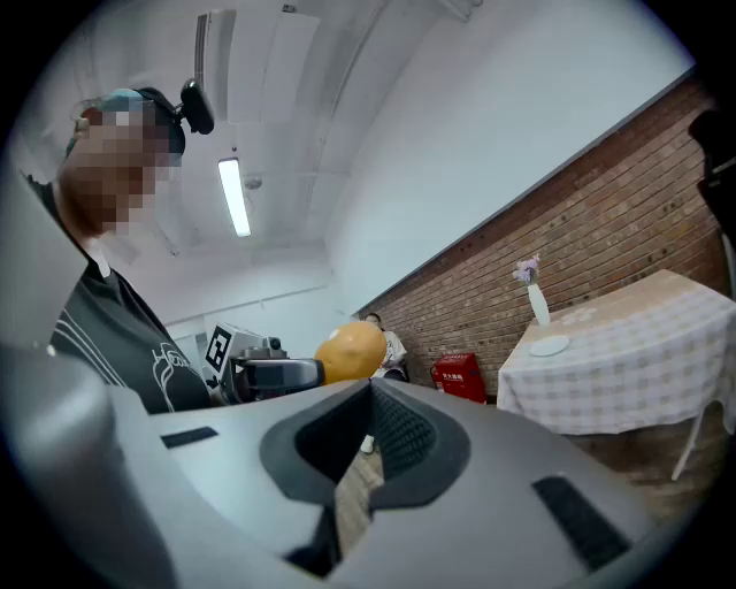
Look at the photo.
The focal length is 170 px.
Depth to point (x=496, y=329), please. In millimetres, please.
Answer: 1173 mm
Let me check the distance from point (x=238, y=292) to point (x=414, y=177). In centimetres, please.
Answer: 320.3 cm
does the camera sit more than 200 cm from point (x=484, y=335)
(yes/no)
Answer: No
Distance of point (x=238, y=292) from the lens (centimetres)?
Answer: 267.1 cm
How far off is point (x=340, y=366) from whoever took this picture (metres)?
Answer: 0.171 m
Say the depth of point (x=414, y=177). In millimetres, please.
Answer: 1333 mm
